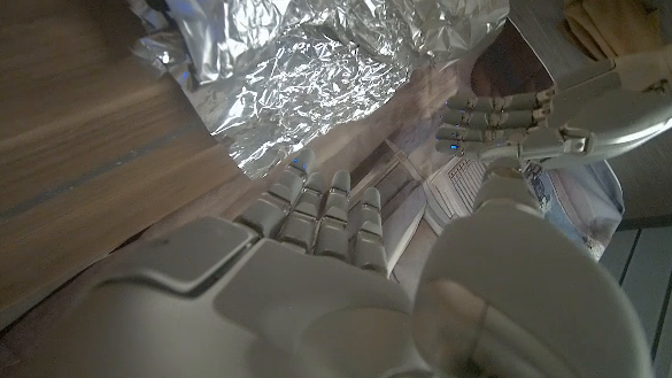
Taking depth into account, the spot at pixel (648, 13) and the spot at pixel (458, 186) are 154.7 cm apart.
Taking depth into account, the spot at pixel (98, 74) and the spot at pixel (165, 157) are 15.2 cm apart.
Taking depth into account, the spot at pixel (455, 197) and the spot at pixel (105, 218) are 72.1 cm apart.
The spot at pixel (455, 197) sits 69.3 cm from the camera.
